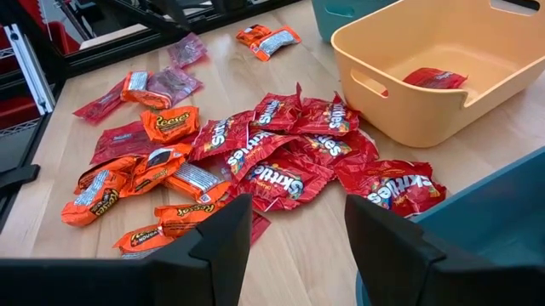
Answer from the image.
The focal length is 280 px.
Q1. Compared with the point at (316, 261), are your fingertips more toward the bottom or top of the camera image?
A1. Top

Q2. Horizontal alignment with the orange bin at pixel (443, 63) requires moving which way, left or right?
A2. Right

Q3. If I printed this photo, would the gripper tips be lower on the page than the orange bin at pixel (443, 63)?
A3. Yes

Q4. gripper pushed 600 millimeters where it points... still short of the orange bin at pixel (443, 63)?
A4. No

